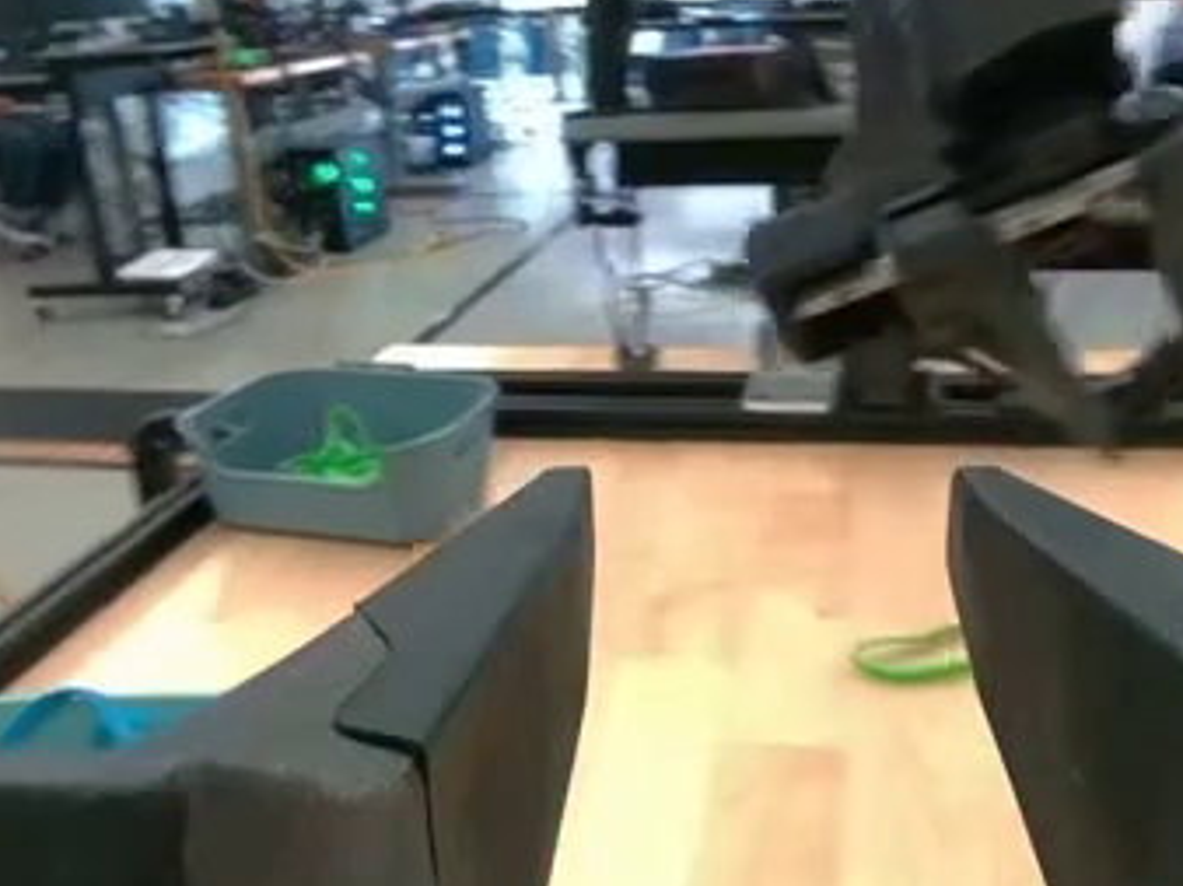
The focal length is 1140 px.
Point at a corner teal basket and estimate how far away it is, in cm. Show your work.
Location: (365, 499)
Endpoints: (185, 435), (488, 464)
Size in the image = sqrt((488 - 185)^2 + (464 - 435)^2) = 304 px
Real size ≈ 16.4 cm
Distance = focal length * real size / size in the image = 1140 * 16.4 / 304 = 61.5 cm
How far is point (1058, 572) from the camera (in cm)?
8.4
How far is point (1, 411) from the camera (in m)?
3.378
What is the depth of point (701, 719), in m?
0.430
